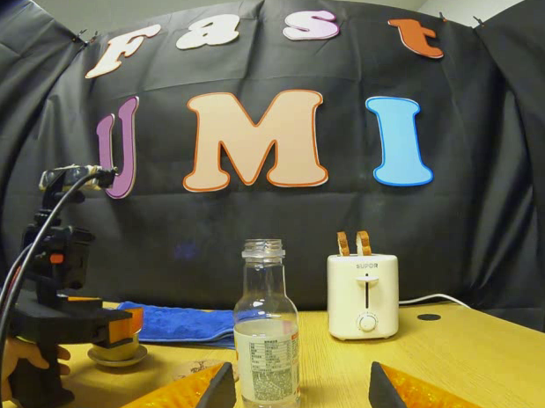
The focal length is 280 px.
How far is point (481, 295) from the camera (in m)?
0.743
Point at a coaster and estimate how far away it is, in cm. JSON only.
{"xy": [142, 351], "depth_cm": 34.3}
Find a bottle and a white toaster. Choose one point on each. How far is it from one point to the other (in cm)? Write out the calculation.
Bottle: pixel (267, 326), depth ≈ 24.1 cm
White toaster: pixel (361, 273), depth ≈ 47.7 cm
Difference across the image ≈ 13.0 cm
Depth difference = 47.7 − 24.1 = 23.6 cm
Total distance = √(difference across the image² + depth difference²) = √(13.0² + 23.6²) = 26.9 cm
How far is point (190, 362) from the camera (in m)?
0.369
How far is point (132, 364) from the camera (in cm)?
33.1
